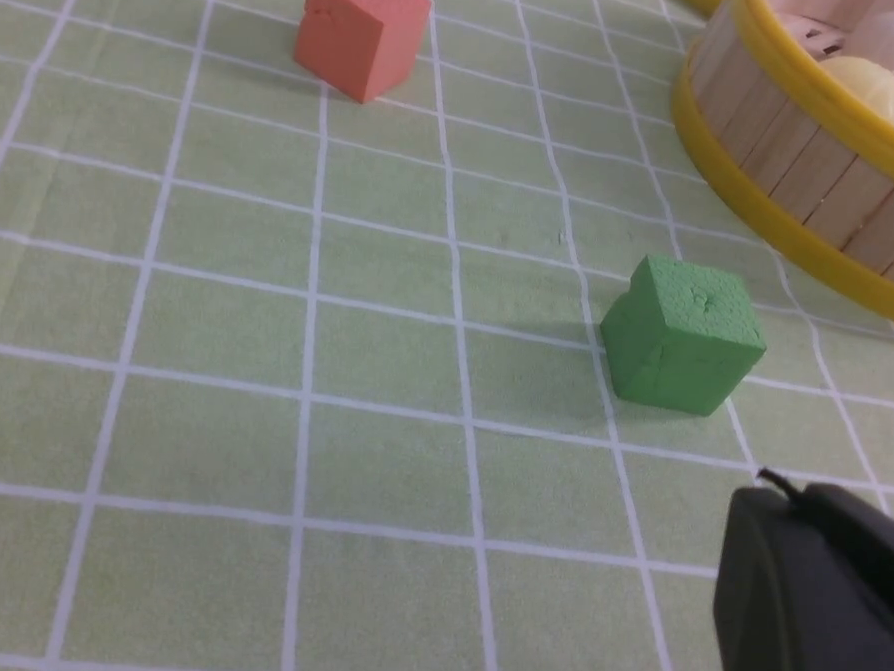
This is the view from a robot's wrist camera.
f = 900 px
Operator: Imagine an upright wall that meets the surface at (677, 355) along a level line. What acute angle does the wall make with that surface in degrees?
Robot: 5
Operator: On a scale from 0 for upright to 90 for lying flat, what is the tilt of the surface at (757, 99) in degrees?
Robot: 3
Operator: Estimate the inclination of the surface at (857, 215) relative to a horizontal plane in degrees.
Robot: 90
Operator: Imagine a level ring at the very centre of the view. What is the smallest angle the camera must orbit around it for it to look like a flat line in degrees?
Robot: 43
